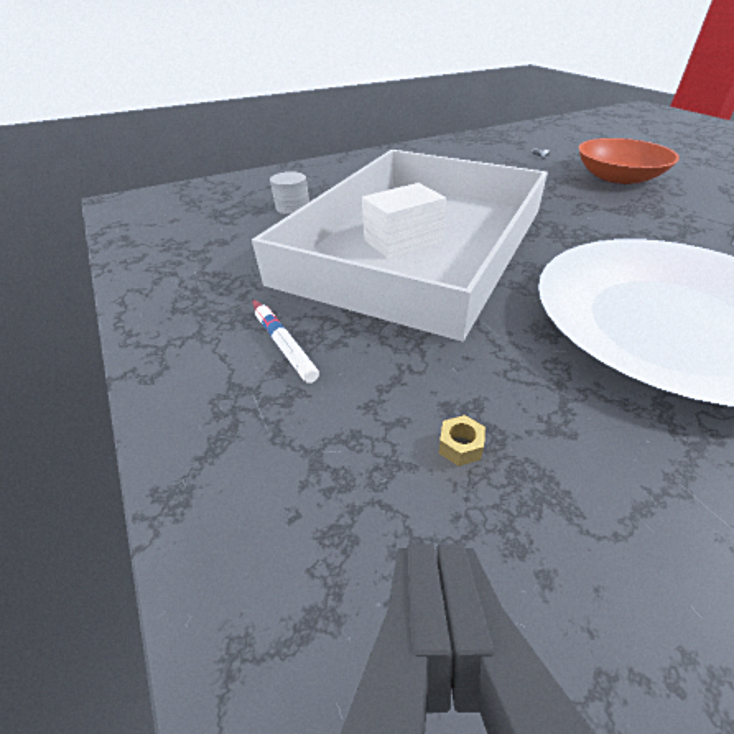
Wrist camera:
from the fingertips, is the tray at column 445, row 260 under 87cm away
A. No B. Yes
B
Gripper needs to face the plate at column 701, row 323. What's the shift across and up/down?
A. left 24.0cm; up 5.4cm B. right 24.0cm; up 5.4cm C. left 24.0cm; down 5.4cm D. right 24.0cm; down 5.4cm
B
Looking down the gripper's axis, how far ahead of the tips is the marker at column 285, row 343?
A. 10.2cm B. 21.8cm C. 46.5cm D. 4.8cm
B
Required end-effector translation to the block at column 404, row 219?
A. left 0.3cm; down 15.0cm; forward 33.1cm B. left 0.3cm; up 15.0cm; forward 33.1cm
B
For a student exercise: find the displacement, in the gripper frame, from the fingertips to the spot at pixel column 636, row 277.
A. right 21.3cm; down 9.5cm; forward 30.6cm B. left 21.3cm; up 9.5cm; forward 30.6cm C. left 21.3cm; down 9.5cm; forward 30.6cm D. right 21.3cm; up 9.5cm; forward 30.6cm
D
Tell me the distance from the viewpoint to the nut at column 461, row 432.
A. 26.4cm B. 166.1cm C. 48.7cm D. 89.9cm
A
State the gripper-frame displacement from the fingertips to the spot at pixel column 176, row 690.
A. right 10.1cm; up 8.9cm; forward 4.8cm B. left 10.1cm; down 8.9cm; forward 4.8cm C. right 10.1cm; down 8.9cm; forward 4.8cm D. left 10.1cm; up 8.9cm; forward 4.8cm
B
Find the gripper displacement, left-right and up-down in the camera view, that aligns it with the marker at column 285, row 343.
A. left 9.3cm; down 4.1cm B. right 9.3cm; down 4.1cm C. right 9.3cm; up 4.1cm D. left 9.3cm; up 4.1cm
D
